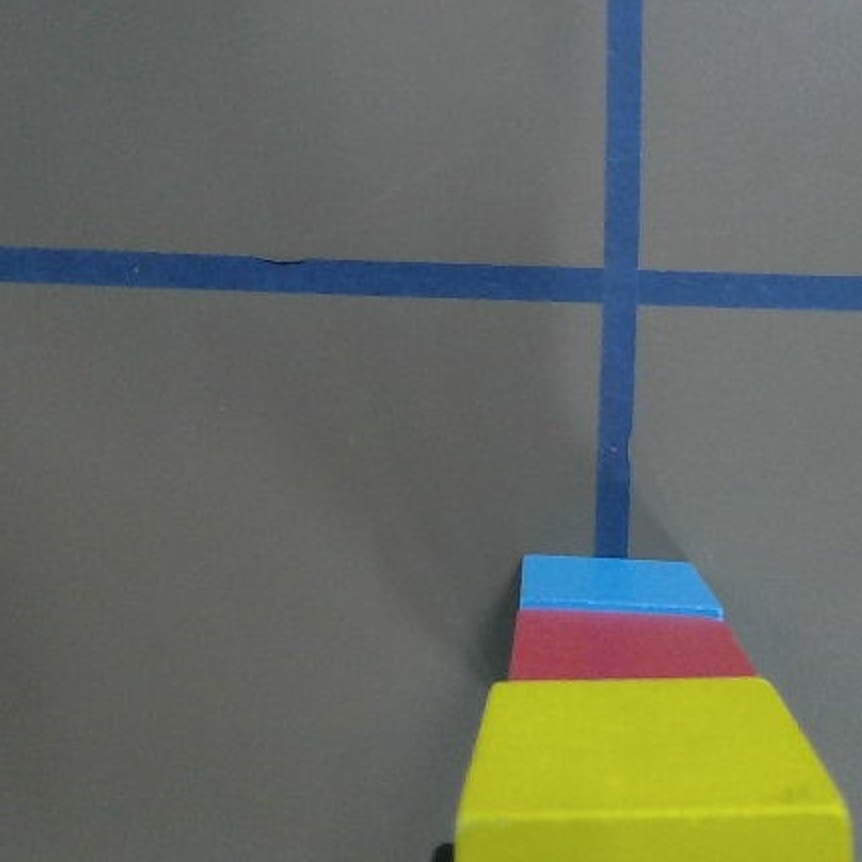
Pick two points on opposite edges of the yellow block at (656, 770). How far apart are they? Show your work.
Real size ≈ 5.1 cm
Endpoints: (470, 770), (824, 770)
Apparent size = 824 − 470 = 354 px
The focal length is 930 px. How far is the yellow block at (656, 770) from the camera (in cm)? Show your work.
Distance from the camera = focal length × real size ÷ apparent size = 930 × 5.1 ÷ 354 = 13.4 cm
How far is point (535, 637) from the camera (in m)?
0.203
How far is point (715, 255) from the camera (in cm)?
26.7
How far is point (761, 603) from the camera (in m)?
0.273
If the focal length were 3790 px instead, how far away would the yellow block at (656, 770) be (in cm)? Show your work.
Distance from the camera = focal length × real size ÷ apparent size = 3790 × 5.1 ÷ 354 = 54.6 cm
